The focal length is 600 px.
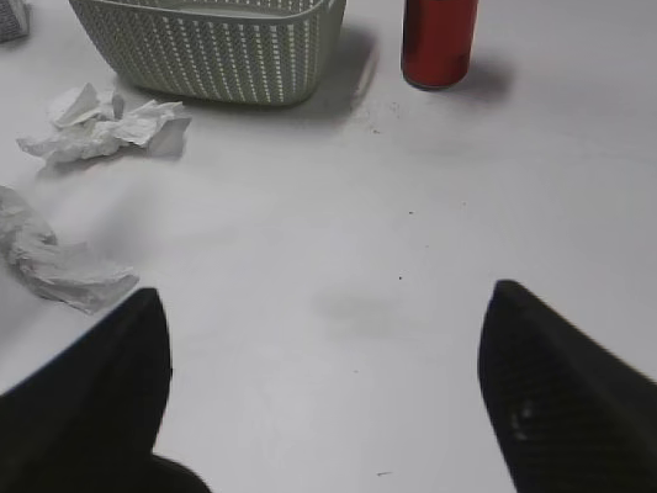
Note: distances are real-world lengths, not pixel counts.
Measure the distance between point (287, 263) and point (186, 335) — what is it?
7.5 cm

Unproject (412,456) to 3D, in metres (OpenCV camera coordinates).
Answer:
(0.042, 0.104, 0.309)

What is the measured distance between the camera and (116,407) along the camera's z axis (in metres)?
0.095

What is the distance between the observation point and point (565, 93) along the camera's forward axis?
461 mm

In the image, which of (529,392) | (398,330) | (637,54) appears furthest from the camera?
(637,54)

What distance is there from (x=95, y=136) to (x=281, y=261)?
0.170 meters

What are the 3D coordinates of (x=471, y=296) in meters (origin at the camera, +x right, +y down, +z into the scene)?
(0.085, 0.029, 0.361)

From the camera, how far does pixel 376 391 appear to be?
1.086 ft

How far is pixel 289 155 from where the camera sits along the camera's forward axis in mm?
445

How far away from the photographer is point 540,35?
0.508 metres

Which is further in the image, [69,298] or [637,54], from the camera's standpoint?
[637,54]

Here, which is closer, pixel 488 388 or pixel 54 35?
pixel 488 388

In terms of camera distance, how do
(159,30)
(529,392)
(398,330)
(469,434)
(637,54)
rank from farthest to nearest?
1. (637,54)
2. (159,30)
3. (398,330)
4. (469,434)
5. (529,392)

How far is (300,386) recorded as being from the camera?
1.104 feet

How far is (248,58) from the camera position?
41.3 cm

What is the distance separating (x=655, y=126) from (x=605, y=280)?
0.147 meters

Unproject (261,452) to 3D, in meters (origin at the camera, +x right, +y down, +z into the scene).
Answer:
(-0.034, 0.105, 0.317)

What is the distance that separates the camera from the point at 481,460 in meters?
0.306

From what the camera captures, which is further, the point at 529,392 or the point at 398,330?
the point at 398,330

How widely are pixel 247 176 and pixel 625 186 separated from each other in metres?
0.259

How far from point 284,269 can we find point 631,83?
308mm

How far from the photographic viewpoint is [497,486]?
0.979 feet

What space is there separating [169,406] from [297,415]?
0.231 feet
